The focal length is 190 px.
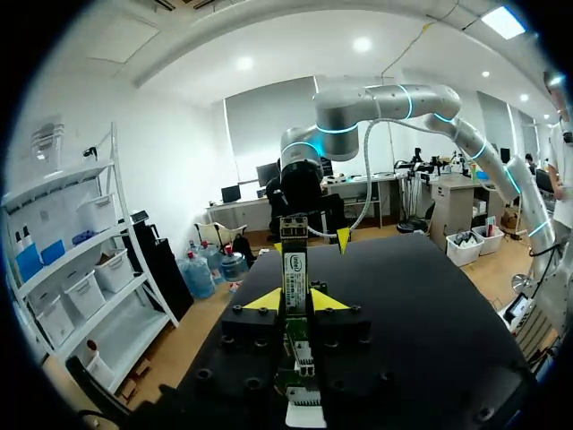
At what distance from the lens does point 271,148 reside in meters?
2.95

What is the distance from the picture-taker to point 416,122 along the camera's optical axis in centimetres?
233.1

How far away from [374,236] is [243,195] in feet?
7.11

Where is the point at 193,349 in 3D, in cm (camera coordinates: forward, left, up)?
(100.5, 76.1, -98.0)

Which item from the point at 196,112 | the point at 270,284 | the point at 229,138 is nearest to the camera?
the point at 270,284

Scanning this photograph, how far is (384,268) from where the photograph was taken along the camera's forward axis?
514 millimetres

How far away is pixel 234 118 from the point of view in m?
2.88

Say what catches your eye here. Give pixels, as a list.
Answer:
- module (295,267)

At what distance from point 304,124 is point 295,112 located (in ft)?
0.86

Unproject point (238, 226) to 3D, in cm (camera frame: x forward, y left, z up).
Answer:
(348.0, 108.1, -13.6)

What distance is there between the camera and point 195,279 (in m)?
1.63

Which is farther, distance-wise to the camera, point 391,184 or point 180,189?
point 391,184

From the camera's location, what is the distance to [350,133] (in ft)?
1.26

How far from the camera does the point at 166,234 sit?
1.87m

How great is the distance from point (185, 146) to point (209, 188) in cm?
81.0

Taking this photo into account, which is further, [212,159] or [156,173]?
[212,159]

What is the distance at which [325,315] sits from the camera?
0.258 ft

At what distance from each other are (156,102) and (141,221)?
163.3 cm
